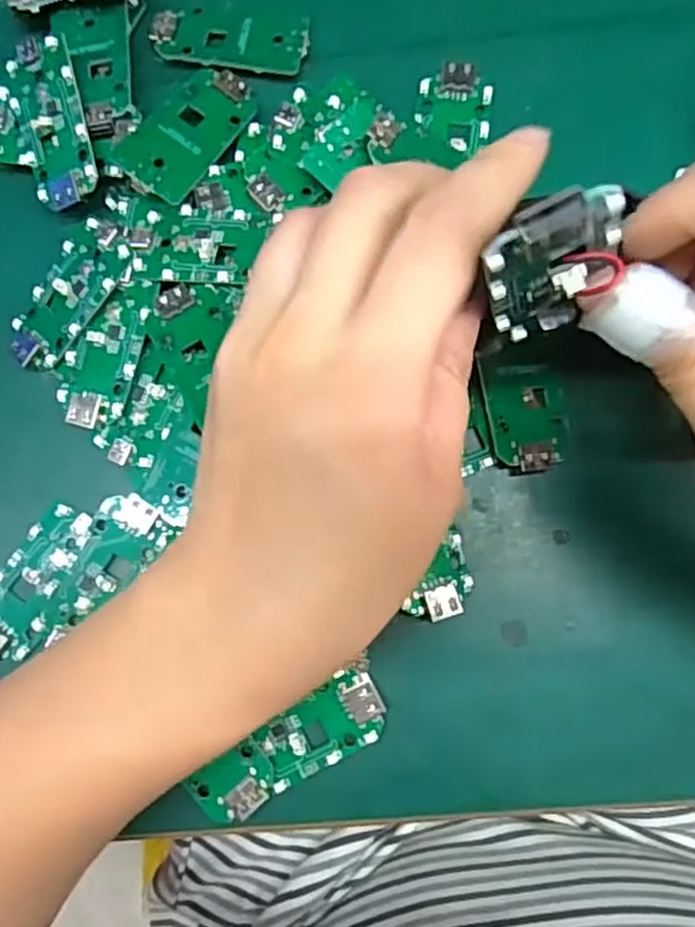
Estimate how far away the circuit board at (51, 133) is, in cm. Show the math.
Opposite edges: (27, 37), (70, 207)
Real span ≈ 6.9 cm
Apparent span = sqrt((70 - 27)^2 + (207 - 37)^2) = 175 px
Focal length ≈ 710 px
Depth = focal length * real span / apparent span = 710 * 6.9 / 175 = 28.0 cm
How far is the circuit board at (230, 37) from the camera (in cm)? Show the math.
Opposite edges: (149, 29), (310, 48)
Real span ≈ 6.6 cm
Apparent span = sqrt((310 - 149)^2 + (48 - 29)^2) = 162 px
Depth = focal length * real span / apparent span = 710 * 6.6 / 162 = 28.9 cm
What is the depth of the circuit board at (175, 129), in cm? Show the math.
Opposite edges: (134, 187), (242, 80)
Real span ≈ 6.0 cm
Apparent span = sqrt((242 - 134)^2 + (187 - 80)^2) = 152 px
Depth = focal length * real span / apparent span = 710 * 6.0 / 152 = 28.0 cm
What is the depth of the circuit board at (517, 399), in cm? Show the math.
Opposite edges: (513, 345), (538, 472)
Real span ≈ 4.8 cm
Apparent span = sqrt((538 - 513)^2 + (472 - 345)^2) = 129 px
Depth = focal length * real span / apparent span = 710 * 4.8 / 129 = 26.4 cm
